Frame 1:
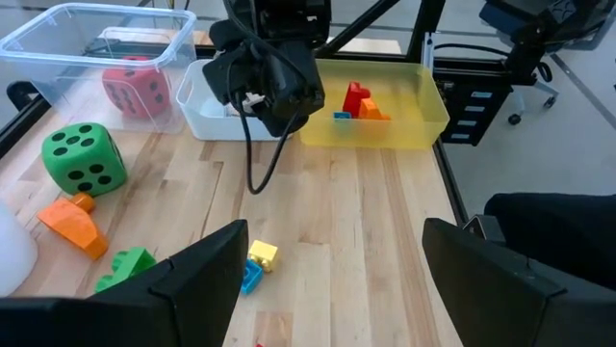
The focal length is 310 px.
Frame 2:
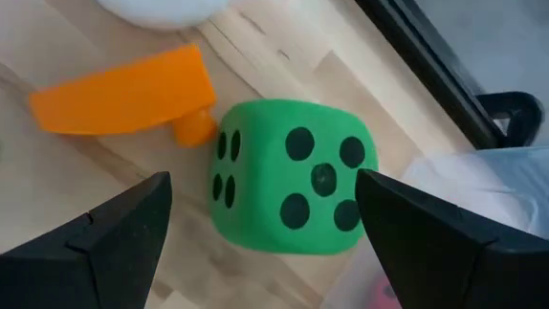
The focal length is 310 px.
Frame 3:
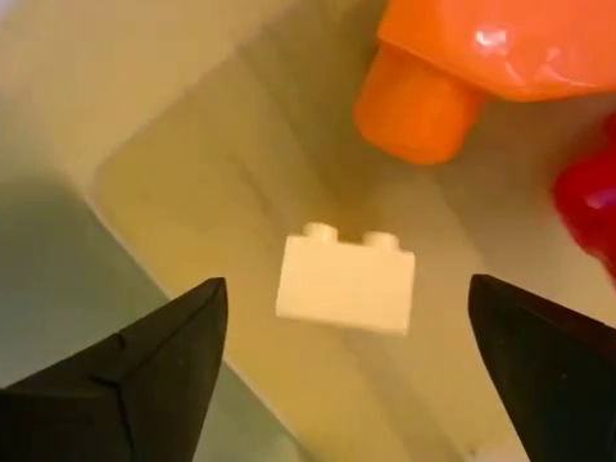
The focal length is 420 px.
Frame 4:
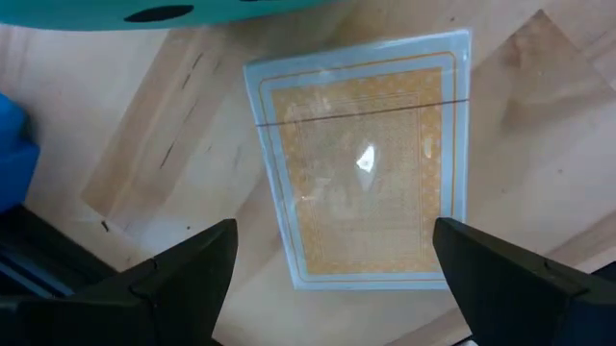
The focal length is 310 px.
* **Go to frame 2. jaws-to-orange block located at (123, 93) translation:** Left 8 centimeters; up 2 centimeters; forward 7 centimeters
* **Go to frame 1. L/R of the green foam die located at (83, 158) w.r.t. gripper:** Left
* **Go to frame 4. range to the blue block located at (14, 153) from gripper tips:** 15 centimeters
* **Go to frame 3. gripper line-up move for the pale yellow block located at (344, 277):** Left 0 centimeters; up 1 centimeter
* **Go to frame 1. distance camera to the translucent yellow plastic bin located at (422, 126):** 51 centimeters
